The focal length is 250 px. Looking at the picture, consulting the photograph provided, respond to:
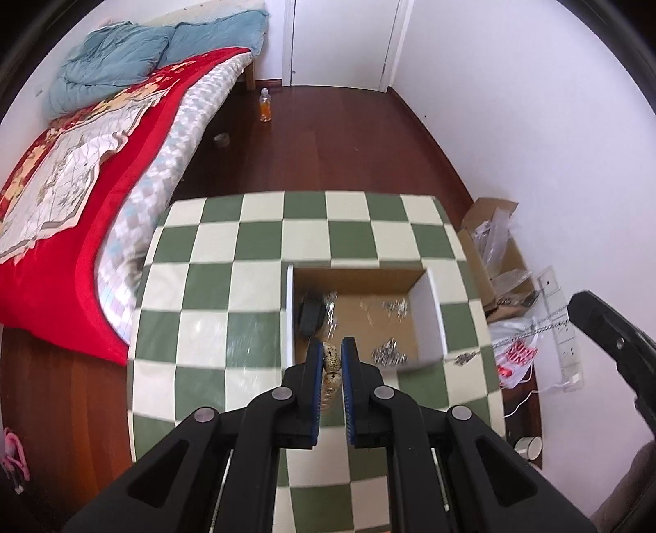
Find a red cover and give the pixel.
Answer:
(62, 254)

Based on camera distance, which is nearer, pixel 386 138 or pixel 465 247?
pixel 465 247

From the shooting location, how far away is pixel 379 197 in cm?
46.7

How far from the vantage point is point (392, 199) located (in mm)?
469

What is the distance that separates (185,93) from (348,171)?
84.9 centimetres

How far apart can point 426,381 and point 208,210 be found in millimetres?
459

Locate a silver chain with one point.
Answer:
(542, 331)

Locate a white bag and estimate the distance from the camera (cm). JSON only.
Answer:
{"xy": [517, 361], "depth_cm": 60.5}

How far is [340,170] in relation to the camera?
117.2 cm

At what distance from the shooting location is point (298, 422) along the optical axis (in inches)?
2.85

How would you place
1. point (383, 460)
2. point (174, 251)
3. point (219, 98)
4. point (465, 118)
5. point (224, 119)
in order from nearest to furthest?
1. point (383, 460)
2. point (174, 251)
3. point (219, 98)
4. point (465, 118)
5. point (224, 119)

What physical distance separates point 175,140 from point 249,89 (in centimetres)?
169.6

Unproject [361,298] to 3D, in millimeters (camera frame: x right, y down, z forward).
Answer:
(46, 30, 362)

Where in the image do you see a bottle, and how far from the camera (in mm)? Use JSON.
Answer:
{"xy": [265, 105], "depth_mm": 1268}

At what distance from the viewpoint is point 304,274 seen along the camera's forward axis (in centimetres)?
30.7

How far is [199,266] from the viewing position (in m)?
0.358

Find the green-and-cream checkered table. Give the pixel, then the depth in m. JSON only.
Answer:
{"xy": [230, 287], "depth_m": 0.349}

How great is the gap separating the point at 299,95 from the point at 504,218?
174.6 centimetres

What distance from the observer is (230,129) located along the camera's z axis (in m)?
1.294

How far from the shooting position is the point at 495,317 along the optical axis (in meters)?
0.710

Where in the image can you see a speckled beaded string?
(331, 363)

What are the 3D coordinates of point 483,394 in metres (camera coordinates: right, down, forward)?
(0.239, 0.182, 0.308)

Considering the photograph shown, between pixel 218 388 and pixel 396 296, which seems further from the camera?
pixel 396 296
